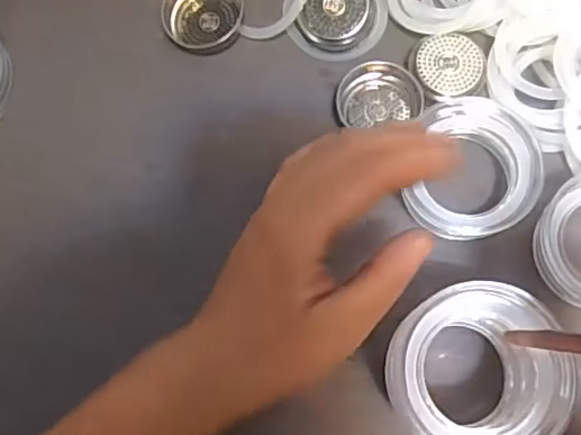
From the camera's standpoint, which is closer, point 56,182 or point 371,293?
point 371,293

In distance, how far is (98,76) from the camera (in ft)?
1.189

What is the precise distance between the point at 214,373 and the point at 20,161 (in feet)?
0.595

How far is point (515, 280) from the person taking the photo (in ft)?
1.064

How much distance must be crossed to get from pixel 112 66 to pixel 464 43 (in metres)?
0.194

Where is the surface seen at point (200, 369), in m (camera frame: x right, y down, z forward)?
(-0.034, 0.058, 0.250)

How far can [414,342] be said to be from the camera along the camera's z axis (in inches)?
10.22

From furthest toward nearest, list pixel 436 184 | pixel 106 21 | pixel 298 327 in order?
pixel 106 21 → pixel 436 184 → pixel 298 327

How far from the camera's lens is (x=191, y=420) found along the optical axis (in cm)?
25.0

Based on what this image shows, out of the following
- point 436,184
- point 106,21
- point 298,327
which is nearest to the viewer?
point 298,327

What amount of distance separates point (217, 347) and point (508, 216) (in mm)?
156

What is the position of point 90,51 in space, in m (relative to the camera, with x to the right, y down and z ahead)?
(-0.111, -0.093, 0.366)

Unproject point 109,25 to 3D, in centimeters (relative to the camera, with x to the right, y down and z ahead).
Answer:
(-10.2, -10.9, 37.0)

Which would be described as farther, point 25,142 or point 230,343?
point 25,142

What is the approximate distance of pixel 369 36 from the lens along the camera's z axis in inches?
14.11

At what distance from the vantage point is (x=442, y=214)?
31.1cm

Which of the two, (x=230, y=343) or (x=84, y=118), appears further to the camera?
(x=84, y=118)

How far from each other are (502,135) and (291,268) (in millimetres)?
149

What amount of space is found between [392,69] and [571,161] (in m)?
0.107

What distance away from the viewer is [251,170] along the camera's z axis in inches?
13.74

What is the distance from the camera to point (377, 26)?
0.360 metres

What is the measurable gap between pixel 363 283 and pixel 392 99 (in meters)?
0.137

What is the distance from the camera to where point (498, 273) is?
0.325 meters
